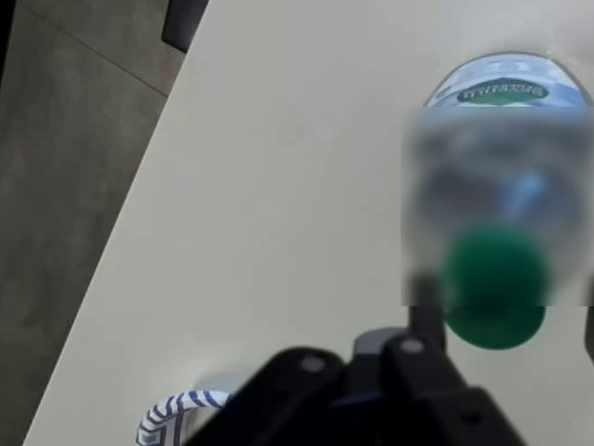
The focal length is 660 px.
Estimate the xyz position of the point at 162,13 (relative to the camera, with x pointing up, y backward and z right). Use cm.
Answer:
(40.9, -137.0, -25.8)

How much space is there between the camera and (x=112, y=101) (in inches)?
58.44

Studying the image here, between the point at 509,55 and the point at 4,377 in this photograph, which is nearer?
the point at 509,55

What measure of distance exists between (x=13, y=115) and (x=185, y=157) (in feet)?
4.134

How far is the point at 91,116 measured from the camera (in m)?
1.514

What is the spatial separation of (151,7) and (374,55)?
1.086 metres

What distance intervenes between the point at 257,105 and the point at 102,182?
1222 millimetres

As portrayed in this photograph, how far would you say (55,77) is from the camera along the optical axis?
1502mm

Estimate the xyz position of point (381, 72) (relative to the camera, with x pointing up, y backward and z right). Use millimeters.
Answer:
(89, -390, 51)

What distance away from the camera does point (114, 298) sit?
52.2 cm

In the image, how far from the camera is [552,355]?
0.434m

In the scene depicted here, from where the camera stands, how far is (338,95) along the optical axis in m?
0.404

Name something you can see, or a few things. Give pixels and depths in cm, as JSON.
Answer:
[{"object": "cap", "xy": [495, 327], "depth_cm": 17.0}]

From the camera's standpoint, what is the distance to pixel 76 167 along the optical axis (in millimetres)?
1580

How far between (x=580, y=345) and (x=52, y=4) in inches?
52.15

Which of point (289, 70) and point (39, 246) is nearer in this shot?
point (289, 70)

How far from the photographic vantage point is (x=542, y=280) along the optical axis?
0.535 feet

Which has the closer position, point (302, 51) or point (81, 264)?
point (302, 51)
